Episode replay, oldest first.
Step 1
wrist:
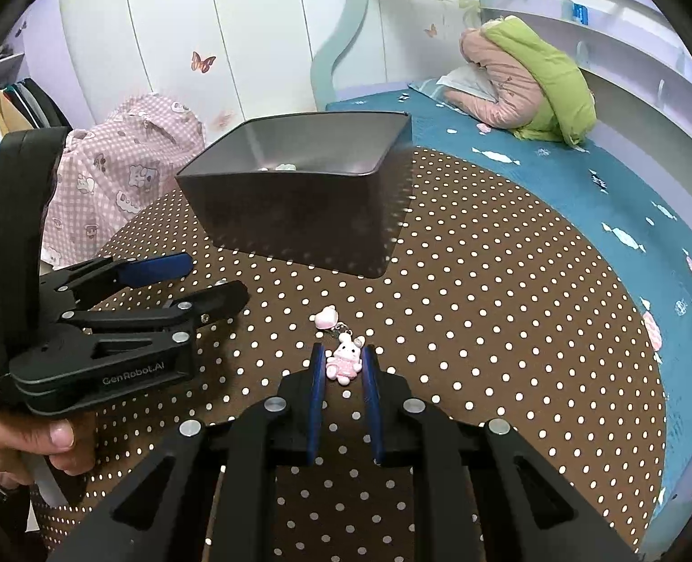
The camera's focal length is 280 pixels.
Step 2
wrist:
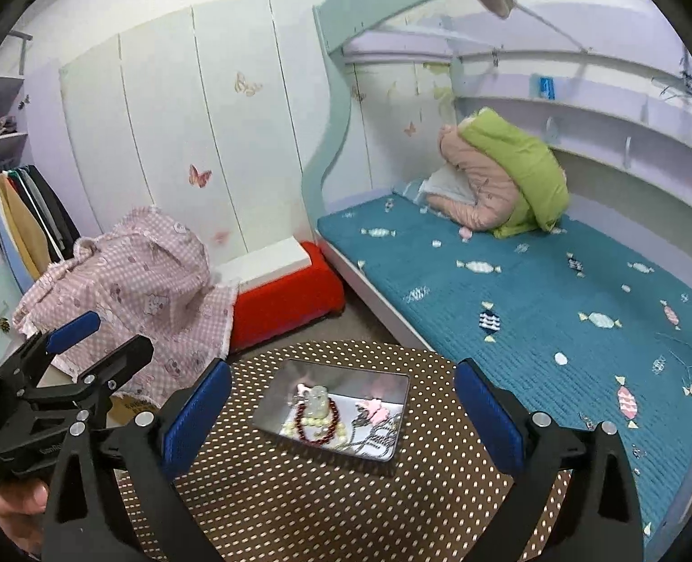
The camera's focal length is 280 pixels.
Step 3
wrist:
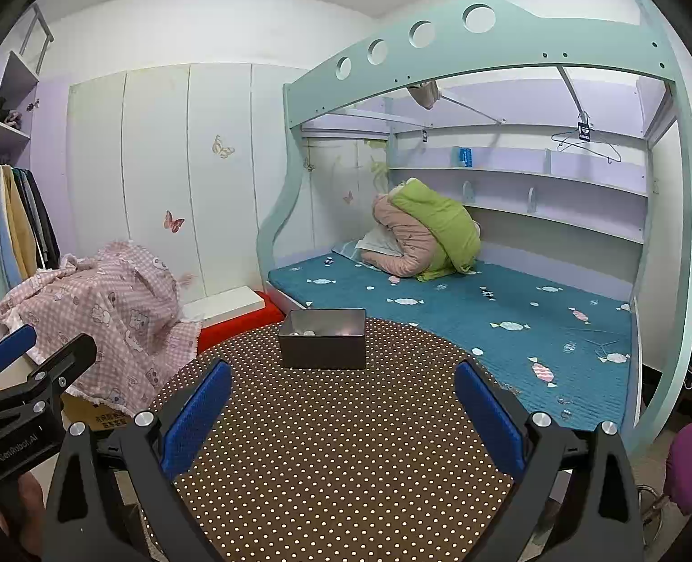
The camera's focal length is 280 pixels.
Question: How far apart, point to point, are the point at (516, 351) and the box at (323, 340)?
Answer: Straight line: 777 millimeters.

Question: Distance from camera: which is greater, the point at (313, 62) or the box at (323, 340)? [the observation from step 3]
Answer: My answer is the point at (313, 62).

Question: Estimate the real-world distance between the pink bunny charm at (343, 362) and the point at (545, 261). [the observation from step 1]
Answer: Looks like 147 millimeters.

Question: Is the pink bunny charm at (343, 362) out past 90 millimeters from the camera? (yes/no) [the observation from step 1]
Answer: Yes.

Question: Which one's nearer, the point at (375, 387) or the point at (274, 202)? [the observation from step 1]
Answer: It looks like the point at (375, 387) is nearer.

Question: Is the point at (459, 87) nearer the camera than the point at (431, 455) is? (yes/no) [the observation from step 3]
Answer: No.

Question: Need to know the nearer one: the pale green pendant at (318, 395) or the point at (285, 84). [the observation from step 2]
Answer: That's the pale green pendant at (318, 395).

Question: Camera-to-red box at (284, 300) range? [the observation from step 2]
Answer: Its depth is about 1296 millimeters.

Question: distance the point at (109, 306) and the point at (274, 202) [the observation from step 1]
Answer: 194 millimeters

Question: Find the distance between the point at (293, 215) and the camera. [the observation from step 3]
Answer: I'd say 1780 millimeters.

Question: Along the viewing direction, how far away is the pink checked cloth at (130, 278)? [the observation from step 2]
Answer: Roughly 684 millimeters from the viewpoint.

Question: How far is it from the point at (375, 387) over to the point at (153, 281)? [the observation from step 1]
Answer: approx 167 millimeters

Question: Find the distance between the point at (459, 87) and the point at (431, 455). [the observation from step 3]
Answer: I'd say 2002 millimeters.

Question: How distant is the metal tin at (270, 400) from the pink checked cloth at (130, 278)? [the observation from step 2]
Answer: Roughly 734 millimeters.

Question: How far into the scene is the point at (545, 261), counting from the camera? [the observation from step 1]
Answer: Somewhere near 152 millimeters.

